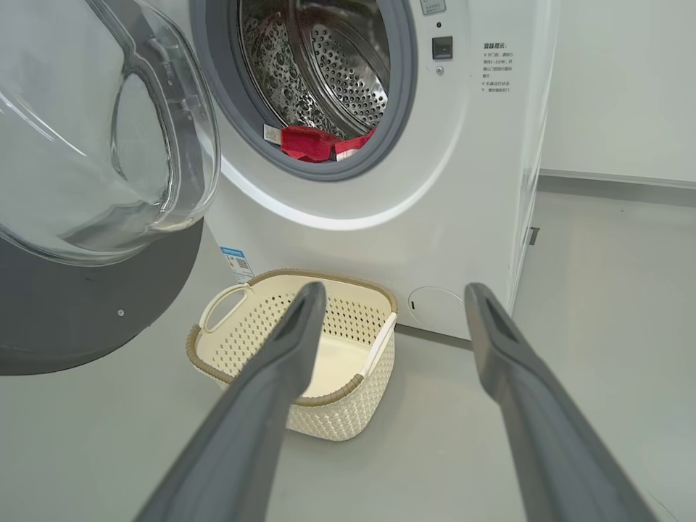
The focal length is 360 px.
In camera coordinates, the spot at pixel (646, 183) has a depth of 87.2 centimetres.
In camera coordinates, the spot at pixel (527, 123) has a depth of 38.5 centimetres.
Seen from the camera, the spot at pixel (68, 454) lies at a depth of 58.5 centimetres.
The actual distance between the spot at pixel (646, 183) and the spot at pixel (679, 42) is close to 32.3 centimetres.
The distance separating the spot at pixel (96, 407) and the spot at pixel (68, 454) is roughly 9.3 centimetres.
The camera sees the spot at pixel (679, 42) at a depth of 71.1 centimetres.
